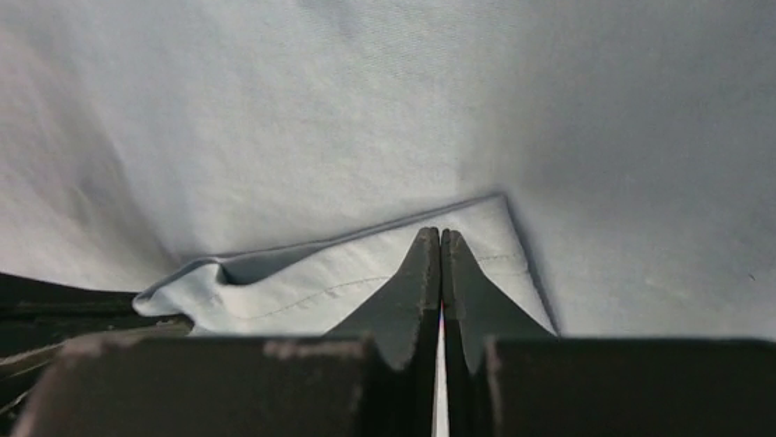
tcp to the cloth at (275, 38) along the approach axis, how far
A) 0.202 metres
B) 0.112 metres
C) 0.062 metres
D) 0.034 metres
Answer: C
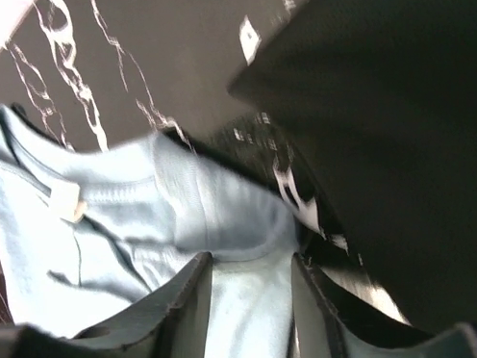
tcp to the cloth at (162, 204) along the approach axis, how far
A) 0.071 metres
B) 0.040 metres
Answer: B
